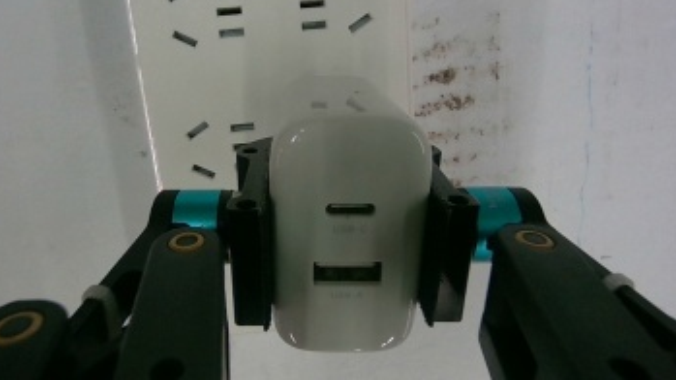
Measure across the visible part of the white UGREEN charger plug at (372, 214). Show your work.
Physical size ≈ 2.9 cm
Edges: (276, 214), (425, 214)
Size in the image = 425 - 276 = 149 px
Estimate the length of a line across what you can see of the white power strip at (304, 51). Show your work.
Physical size ≈ 8.3 cm
Edges: (138, 51), (407, 51)
Size in the image = 407 - 138 = 269 px
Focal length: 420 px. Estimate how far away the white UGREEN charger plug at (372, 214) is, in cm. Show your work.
Depth = focal length · physical size / size in the image = 420 · 2.9 / 149 = 8.2 cm
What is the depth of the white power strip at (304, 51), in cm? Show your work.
Depth = focal length · physical size / size in the image = 420 · 8.3 / 269 = 13.0 cm
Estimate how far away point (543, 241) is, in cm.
7.1
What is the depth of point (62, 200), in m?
0.17
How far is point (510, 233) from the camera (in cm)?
7.2
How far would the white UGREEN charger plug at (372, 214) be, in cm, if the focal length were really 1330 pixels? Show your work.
Depth = focal length · physical size / size in the image = 1330 · 2.9 / 149 = 25.9 cm
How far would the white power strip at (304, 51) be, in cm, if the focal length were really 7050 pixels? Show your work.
Depth = focal length · physical size / size in the image = 7050 · 8.3 / 269 = 217.5 cm
